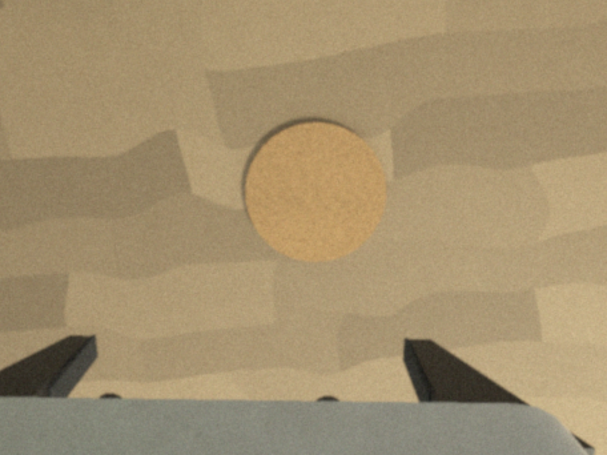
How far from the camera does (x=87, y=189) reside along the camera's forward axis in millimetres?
395

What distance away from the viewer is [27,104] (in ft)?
1.253

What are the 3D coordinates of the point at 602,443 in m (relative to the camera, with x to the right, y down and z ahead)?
(0.224, 0.162, 0.434)

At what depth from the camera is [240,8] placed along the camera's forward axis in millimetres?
366

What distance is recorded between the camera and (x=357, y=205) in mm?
390

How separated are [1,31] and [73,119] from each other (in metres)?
0.068

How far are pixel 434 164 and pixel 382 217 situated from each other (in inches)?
1.91

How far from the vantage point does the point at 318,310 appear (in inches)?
16.25

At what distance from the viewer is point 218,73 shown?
0.376 m

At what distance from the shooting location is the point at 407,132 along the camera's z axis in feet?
1.254

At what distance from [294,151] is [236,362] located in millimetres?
162

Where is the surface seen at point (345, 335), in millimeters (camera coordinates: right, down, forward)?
(30, 79, 417)

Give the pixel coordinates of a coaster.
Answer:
[316, 192]

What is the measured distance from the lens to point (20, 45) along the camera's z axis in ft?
1.225

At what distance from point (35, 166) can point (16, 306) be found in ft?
0.348
